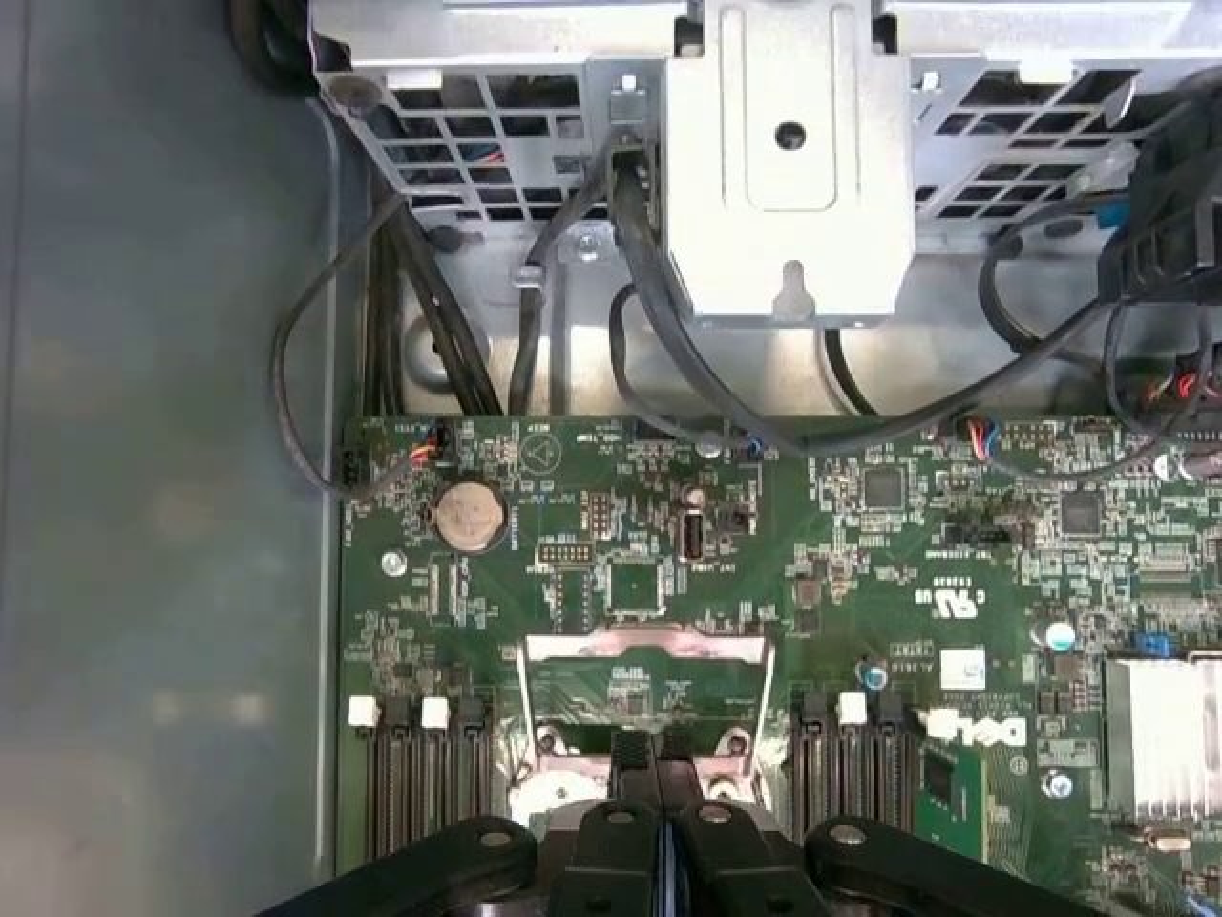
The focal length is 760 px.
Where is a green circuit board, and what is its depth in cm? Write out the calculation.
Pixel: (902, 564)
Edge pixels: (340, 633), (1105, 674)
Size in pixels = √((1105 - 340)² + (674 - 633)²) = 766 px
Real size ≈ 22.6 cm
Depth = focal length · real size / size in pixels = 760 · 22.6 / 766 = 22.4 cm
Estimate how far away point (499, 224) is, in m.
0.240
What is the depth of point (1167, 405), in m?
0.219
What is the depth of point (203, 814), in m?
0.158
